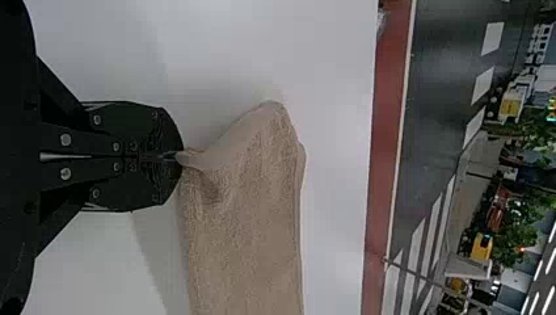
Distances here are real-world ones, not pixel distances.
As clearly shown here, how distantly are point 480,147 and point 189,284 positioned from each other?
26.709 feet

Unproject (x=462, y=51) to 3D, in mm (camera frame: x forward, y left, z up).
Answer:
(4085, -2674, 1518)

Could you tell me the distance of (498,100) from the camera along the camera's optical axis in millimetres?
6921

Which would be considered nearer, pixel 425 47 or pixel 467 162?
pixel 425 47

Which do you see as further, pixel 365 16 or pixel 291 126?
pixel 365 16

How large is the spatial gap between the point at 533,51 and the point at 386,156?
451.73 inches

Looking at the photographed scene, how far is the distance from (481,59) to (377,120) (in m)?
4.412

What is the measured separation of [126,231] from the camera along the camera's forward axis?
0.214 meters

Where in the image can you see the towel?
[243, 222]

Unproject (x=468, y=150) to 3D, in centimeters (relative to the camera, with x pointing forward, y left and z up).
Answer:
(608.9, -412.2, 13.2)

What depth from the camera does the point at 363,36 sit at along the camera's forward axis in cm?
40.7

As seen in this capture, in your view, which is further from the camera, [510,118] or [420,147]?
[510,118]

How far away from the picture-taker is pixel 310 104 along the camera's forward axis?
349mm

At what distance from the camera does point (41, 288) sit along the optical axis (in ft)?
0.597

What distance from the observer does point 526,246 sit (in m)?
8.500

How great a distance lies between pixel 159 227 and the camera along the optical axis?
0.765ft

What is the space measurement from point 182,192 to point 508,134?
8851 mm

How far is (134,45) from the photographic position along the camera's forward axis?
0.192m
